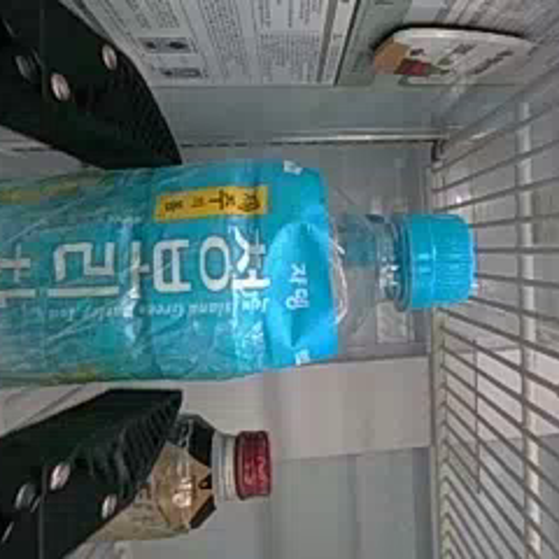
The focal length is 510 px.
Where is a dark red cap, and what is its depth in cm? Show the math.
Pixel: (252, 453)
Endpoints: (253, 432), (253, 497)
Apparent size = 497 - 432 = 65 px
Physical size ~ 3.6 cm
Distance from the camera = focal length * physical size / apparent size = 510 * 3.6 / 65 = 28.2 cm
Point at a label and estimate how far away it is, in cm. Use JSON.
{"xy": [112, 282], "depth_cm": 12.5}
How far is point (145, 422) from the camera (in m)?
0.149
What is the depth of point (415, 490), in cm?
47.4
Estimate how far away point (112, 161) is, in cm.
15.3
